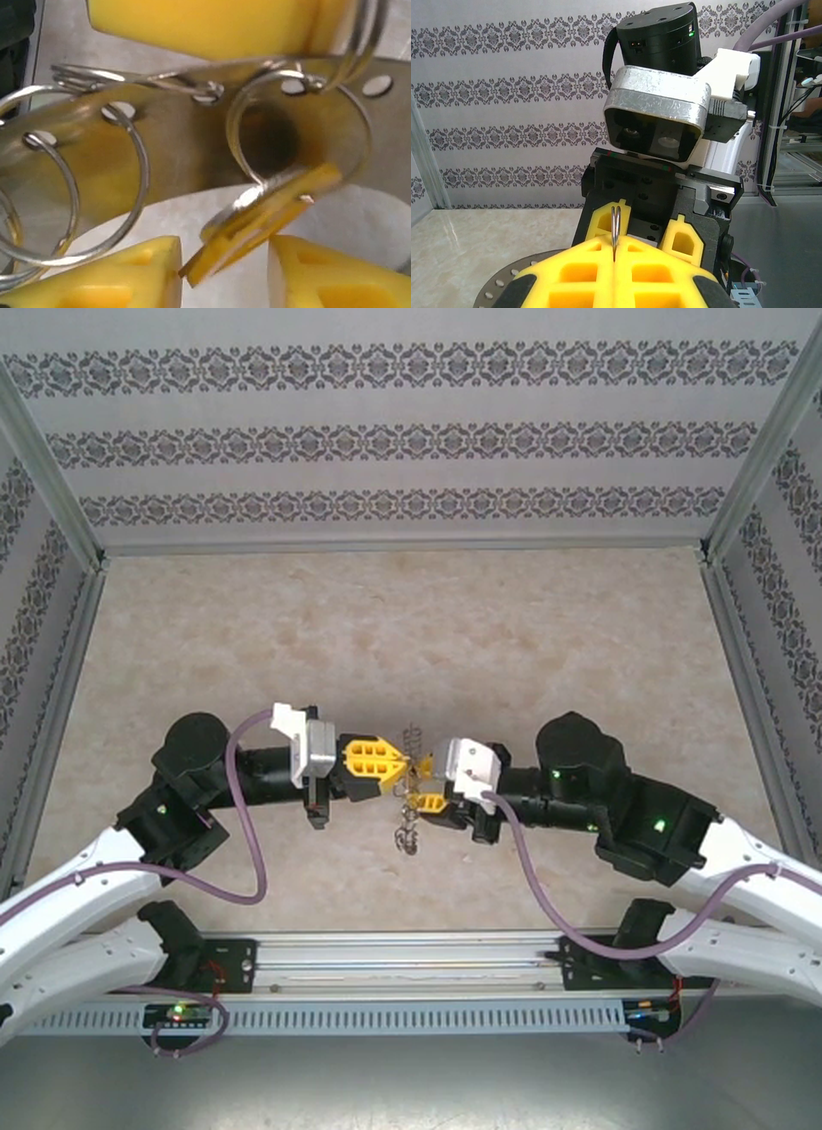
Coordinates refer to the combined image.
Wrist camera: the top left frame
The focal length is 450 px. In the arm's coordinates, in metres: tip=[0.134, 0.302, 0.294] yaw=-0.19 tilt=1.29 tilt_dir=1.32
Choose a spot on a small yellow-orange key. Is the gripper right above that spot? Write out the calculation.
Small yellow-orange key: at (258, 226)
Where the gripper would land: (226, 257)
Error right in the picture ≈ 0.004 m
Error up in the picture ≈ 0.002 m
Picture right, in the arm's axes = (cos(yaw), sin(yaw)) = (cos(-0.19), sin(-0.19)) = (0.982, -0.189)
Picture up, in the arm's axes = (-sin(yaw), cos(yaw)) = (0.189, 0.982)
Move = error right * picture right + error up * picture up = 0.004 * (0.982, -0.189) + 0.002 * (0.189, 0.982) = (0.004, 0.001) m
Goal = tip + move = (0.134, 0.302) + (0.004, 0.001) = (0.138, 0.303) m
Length of the move = sqrt(0.004^2 + 0.001^2) = 0.004 m
Lined up (within 0.02 m)? 0.004 < 0.02, so yes
